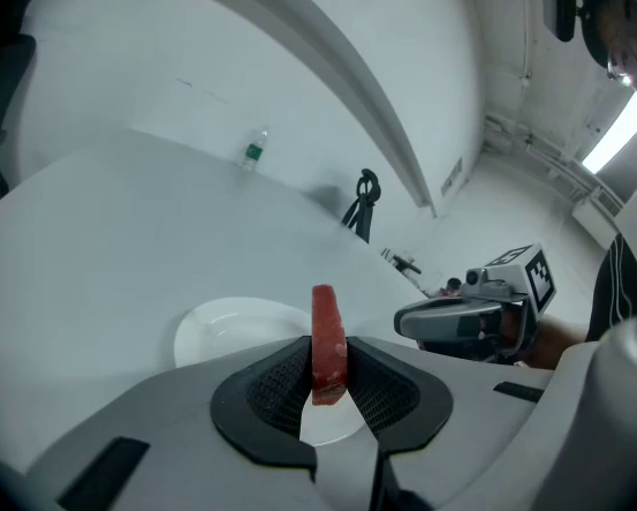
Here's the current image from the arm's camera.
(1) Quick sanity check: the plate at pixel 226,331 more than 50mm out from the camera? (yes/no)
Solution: Yes
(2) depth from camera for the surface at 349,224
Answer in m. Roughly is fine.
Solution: 0.93m
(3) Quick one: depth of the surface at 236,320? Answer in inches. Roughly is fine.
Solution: 5in
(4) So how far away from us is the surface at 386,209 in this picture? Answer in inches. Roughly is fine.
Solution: 68in
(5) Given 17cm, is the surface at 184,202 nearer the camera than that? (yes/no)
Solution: No
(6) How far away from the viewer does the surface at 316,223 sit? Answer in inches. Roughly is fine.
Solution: 23in
